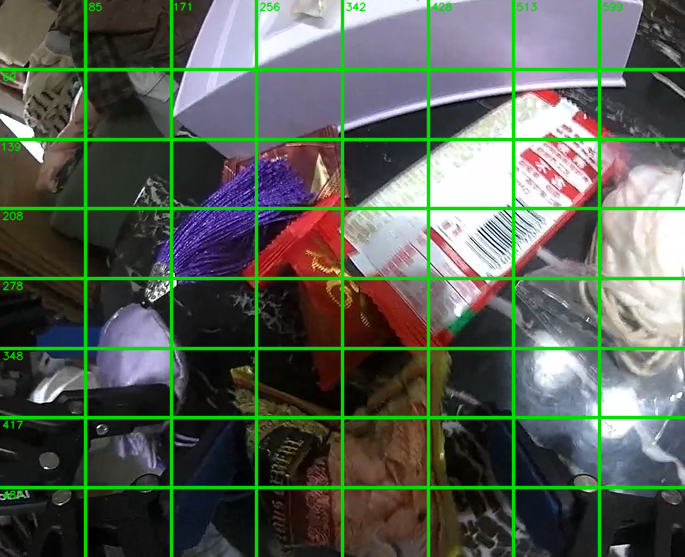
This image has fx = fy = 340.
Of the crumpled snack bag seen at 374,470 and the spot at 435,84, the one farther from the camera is the spot at 435,84.
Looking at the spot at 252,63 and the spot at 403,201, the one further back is the spot at 252,63.
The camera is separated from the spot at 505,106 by 0.123 meters.
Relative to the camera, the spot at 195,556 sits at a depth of 0.130 meters.
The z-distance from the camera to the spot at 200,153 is 0.205 meters.
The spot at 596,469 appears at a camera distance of 0.084 meters.
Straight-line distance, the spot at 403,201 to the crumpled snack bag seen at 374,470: 0.094 meters.
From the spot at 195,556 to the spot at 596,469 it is 0.207 meters.
